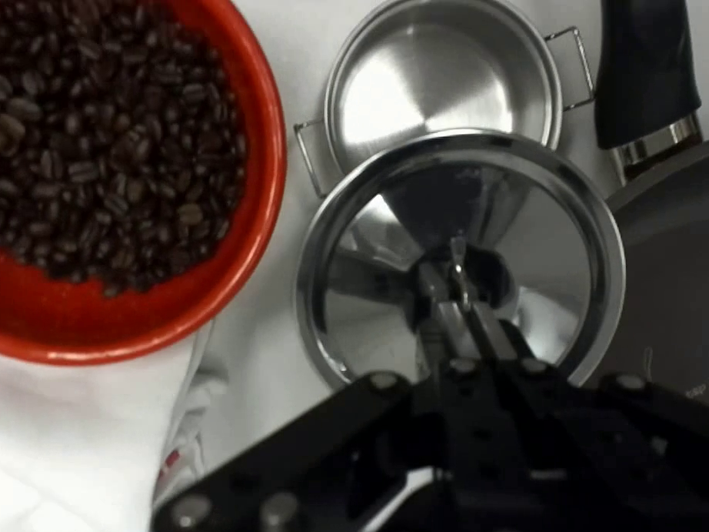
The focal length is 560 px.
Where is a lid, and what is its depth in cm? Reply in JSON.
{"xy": [550, 222], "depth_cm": 18.1}
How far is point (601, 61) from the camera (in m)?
0.227
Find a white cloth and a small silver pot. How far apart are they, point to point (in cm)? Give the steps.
White cloth: at (18, 446), depth ≈ 23.2 cm
Small silver pot: at (430, 77), depth ≈ 26.0 cm
Offset across the image ≈ 23.6 cm
Depth offset = 26.0 − 23.2 = 2.8 cm
Straight-line distance = √(offset across the image² + depth offset²) = √(23.6² + 2.8²) = 23.8 cm
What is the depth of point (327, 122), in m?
0.233
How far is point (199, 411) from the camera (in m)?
0.272
